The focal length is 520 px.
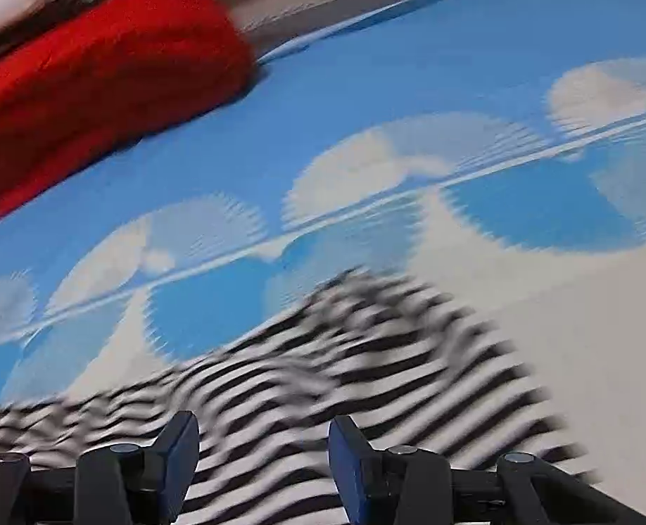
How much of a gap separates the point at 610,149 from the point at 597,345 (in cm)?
24.0

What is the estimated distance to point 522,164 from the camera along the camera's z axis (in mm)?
478

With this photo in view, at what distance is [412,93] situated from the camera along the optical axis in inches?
26.20

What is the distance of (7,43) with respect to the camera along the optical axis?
0.815 meters

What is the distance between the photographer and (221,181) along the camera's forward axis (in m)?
0.659

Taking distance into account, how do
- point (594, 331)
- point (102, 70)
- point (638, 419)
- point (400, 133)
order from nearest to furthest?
point (638, 419), point (594, 331), point (400, 133), point (102, 70)

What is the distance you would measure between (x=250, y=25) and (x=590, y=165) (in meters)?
1.054

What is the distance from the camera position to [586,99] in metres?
0.531

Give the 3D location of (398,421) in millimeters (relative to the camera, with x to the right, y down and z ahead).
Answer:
(48, 97, 311)

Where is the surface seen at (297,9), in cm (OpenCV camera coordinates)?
(-5.1, -64.2, 122.5)

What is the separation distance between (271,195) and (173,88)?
38.9cm

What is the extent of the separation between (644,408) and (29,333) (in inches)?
23.93

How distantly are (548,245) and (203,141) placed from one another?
568 millimetres

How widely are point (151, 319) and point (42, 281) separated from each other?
0.254 m

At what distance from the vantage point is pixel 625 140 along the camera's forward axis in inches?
17.86

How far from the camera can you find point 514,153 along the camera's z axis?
0.497m

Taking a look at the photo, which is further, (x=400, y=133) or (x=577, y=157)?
(x=400, y=133)

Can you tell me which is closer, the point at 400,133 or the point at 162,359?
the point at 162,359

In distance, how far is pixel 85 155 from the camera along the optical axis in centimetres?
88.3

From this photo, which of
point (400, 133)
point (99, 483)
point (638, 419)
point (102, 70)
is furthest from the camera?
point (102, 70)

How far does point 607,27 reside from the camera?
2.159 ft

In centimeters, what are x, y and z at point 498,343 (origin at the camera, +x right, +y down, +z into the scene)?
(11.8, 5.2, 33.5)

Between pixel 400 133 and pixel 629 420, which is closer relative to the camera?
pixel 629 420
